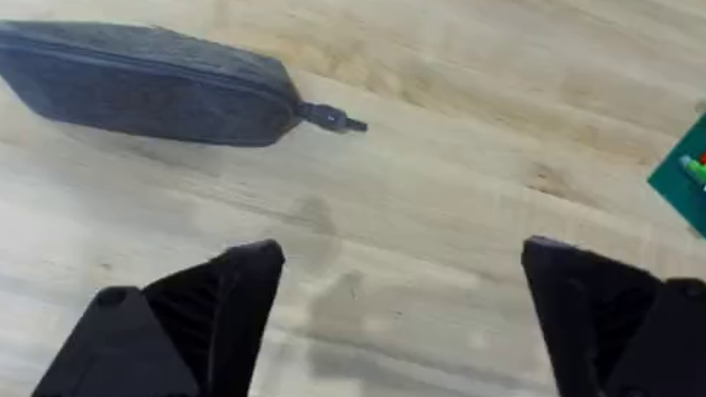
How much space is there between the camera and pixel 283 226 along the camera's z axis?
468mm

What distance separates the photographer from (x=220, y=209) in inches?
18.43

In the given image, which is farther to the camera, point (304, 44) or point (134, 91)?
point (304, 44)

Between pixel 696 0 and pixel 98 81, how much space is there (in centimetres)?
56.7

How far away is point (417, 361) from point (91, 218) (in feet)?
0.980

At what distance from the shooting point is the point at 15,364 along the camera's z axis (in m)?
0.438

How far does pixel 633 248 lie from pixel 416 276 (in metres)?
0.211

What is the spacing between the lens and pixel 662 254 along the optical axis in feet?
1.584

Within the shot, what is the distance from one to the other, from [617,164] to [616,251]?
8.5 cm

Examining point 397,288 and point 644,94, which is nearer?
point 397,288

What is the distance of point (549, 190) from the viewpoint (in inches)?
19.18

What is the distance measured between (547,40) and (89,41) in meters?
0.395

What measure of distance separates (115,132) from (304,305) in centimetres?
21.7

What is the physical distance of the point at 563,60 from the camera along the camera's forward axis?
51.1 cm

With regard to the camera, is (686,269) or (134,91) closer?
(134,91)

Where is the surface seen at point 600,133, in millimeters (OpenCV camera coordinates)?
(239, -63, 500)

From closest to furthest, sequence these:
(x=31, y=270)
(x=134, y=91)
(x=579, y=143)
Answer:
1. (x=134, y=91)
2. (x=31, y=270)
3. (x=579, y=143)

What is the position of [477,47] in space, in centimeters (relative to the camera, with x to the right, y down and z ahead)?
(12.0, -14.5, 50.8)

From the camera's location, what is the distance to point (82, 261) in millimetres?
455

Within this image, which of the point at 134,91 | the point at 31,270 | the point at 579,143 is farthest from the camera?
the point at 579,143

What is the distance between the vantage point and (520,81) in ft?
1.655

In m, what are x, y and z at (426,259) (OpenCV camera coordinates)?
(0.066, 0.054, 0.470)

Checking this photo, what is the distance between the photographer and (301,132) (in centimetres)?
48.4
